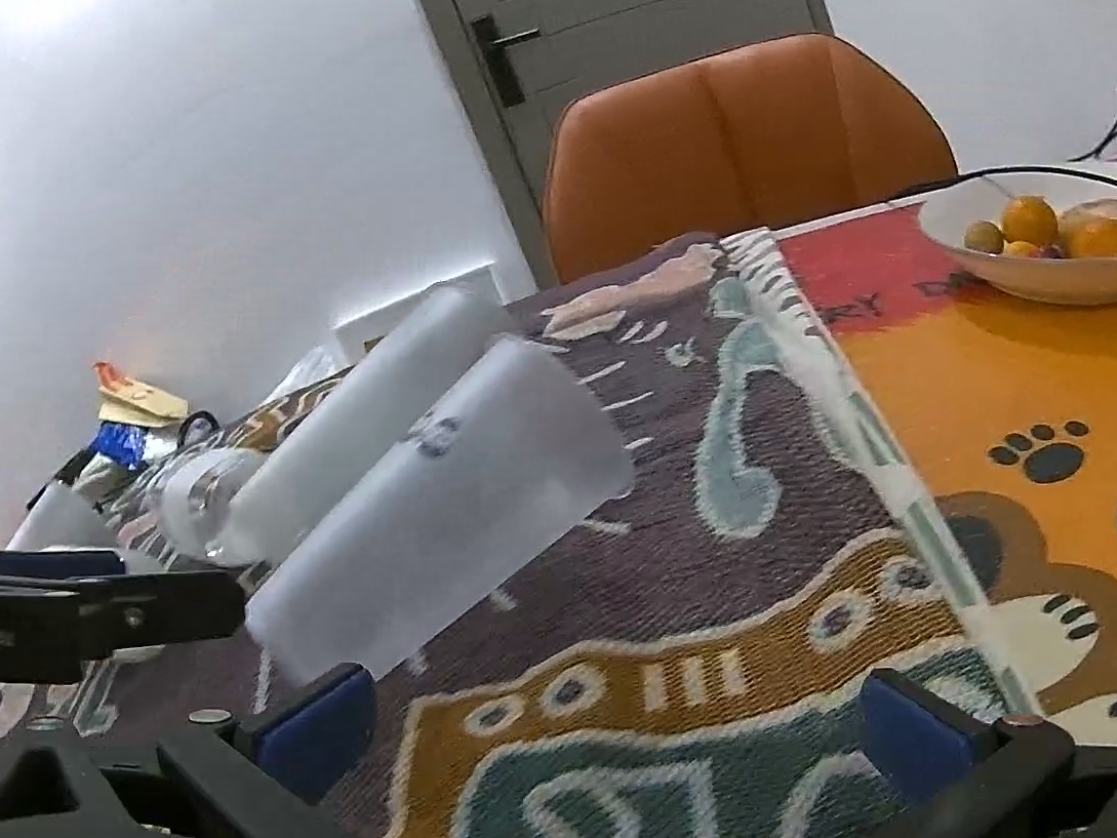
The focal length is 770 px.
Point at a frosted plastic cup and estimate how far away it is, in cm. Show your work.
Location: (517, 456)
Edges: (294, 683), (588, 389)
Apparent span = √((588 − 294)² + (683 − 389)²) = 416 px
Real span ≈ 15.1 cm
Depth = focal length × real span / apparent span = 770 × 15.1 / 416 = 27.9 cm
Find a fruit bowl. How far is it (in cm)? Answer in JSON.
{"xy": [1092, 281], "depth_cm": 31.6}
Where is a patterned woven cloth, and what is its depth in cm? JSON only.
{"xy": [642, 711], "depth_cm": 22.0}
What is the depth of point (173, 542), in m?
0.41
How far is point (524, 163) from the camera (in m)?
1.65
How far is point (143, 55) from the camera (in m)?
1.43
